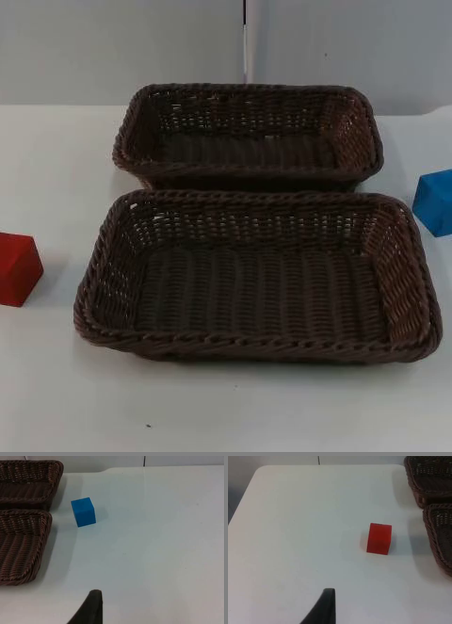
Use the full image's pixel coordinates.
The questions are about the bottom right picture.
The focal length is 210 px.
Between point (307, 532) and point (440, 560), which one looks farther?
point (307, 532)

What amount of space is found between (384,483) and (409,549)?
10.21 inches

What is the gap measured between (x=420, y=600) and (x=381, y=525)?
0.174 metres

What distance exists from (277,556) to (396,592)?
10.70 inches

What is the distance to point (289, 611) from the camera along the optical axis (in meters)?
0.407

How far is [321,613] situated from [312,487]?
61.2cm

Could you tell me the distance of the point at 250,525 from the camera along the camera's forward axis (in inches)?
21.91

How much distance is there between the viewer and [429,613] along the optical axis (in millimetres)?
401

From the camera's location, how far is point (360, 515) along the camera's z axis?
577 mm

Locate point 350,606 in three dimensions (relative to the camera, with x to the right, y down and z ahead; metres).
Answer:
(0.017, 0.120, 0.412)

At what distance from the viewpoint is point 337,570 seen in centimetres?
46.5

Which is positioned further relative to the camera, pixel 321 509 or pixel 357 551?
pixel 321 509

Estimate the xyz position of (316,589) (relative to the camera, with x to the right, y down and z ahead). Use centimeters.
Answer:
(-5.2, 9.3, 43.6)

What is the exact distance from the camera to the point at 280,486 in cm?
66.5

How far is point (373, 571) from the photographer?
462 millimetres

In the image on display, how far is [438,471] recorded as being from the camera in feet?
2.127

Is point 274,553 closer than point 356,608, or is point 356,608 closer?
point 356,608

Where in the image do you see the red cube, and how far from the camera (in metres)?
[378,538], 0.459 metres
